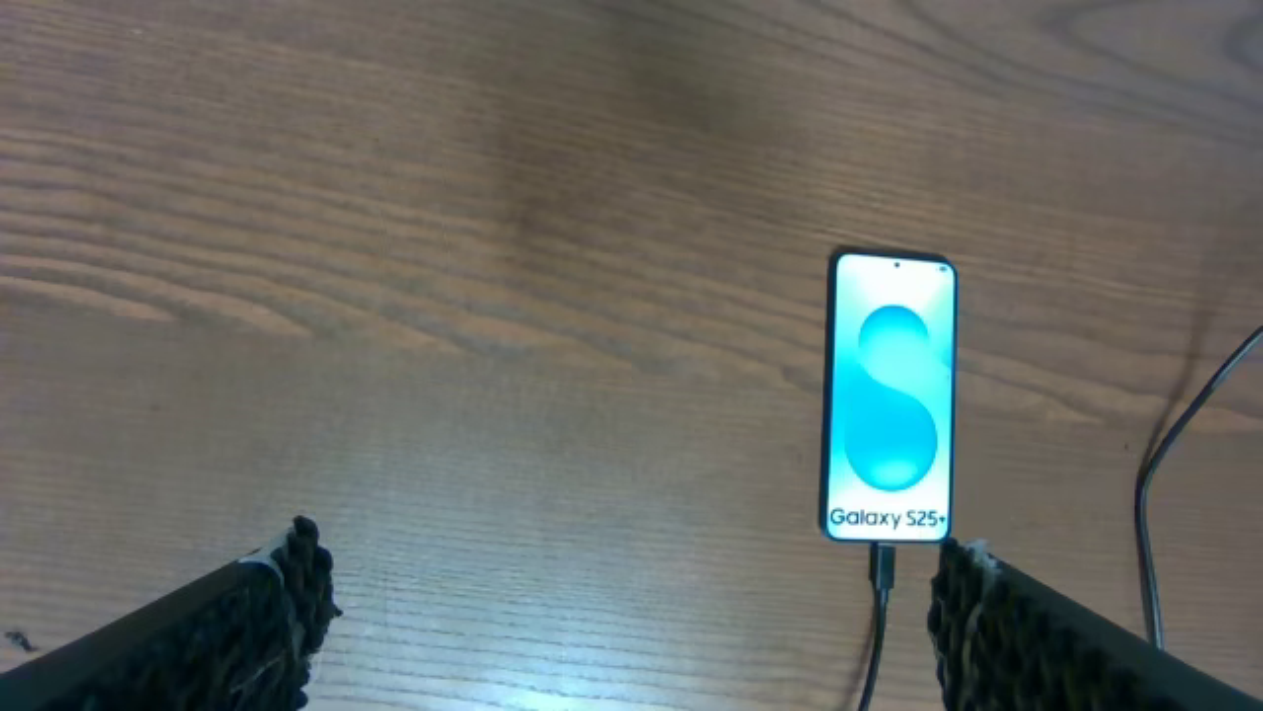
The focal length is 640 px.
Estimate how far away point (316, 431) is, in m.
0.30
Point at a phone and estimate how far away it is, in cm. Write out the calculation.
Position in the image: (889, 437)
Endpoints: (885, 539), (891, 251)
Span in the image = √((891 - 885)² + (539 - 251)²) = 288 px
Actual span ≈ 15.8 cm
Distance = focal length · actual span / span in the image = 640 · 15.8 / 288 = 35.1 cm
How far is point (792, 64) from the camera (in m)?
0.36
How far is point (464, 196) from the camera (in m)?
0.32
